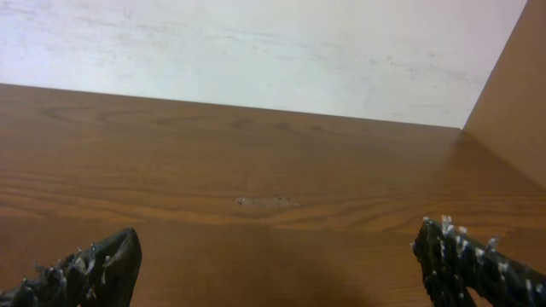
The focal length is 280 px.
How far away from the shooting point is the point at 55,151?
39.2 cm

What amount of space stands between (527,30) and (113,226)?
2.593 ft

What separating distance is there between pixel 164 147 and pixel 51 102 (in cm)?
26.3

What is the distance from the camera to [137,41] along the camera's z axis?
1.755 feet

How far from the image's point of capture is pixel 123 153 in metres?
0.41

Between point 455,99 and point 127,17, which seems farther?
point 455,99

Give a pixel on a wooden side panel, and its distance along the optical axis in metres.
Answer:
[512,101], 0.565 metres

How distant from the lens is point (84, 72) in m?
0.56

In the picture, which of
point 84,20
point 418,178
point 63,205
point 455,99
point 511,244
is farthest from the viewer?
point 455,99

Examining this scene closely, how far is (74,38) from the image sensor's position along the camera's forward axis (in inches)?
20.65

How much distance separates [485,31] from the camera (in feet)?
1.88

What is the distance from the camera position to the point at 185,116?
0.54m

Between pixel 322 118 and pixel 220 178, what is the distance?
12.53 inches

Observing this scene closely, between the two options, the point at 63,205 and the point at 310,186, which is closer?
the point at 63,205

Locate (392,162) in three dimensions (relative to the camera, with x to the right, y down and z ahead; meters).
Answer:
(0.222, 0.018, 0.502)

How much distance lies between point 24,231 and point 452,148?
2.351 ft

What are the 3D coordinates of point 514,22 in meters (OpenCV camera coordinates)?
(0.501, -0.267, 0.565)

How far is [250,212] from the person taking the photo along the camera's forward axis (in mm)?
345
